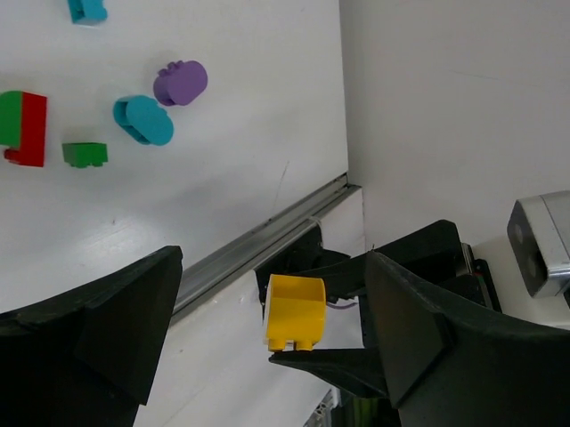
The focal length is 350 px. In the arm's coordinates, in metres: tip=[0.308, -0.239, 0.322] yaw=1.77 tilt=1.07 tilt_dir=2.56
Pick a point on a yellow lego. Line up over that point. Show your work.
Yellow lego: at (296, 307)
Where the gripper would land: (29, 191)
Offset right in the image ≈ 0.042 m
Offset up in the image ≈ -0.045 m
Image right, in the arm's axes = (cos(yaw), sin(yaw)) = (cos(1.77), sin(1.77)) = (-0.198, 0.980)
Image up, in the arm's axes = (-sin(yaw), cos(yaw)) = (-0.980, -0.198)
Move = offset right · image right + offset up · image up = 0.042 · (-0.198, 0.980) + (-0.045) · (-0.980, -0.198) = (0.036, 0.050) m
Target = tip + move = (0.308, -0.239) + (0.036, 0.050) = (0.344, -0.189) m
Distance to move = √(0.036² + 0.050²) = 0.062 m
Already lined up (within 0.02 m)? 0.062 ≥ 0.02, so no
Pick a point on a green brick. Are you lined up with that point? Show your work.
Green brick: at (82, 155)
Where the gripper would land: (29, 191)
Offset right in the image ≈ 0.040 m
Offset up in the image ≈ 0.036 m
Image right, in the arm's axes = (cos(yaw), sin(yaw)) = (cos(1.77), sin(1.77)) = (-0.198, 0.980)
Image up, in the arm's axes = (-sin(yaw), cos(yaw)) = (-0.980, -0.198)
Move = offset right · image right + offset up · image up = 0.040 · (-0.198, 0.980) + 0.036 · (-0.980, -0.198) = (-0.043, 0.032) m
Target = tip + move = (0.308, -0.239) + (-0.043, 0.032) = (0.265, -0.207) m
Distance to move = √((-0.043)² + 0.032²) = 0.054 m
Lined up (within 0.02 m)? 0.054 ≥ 0.02, so no
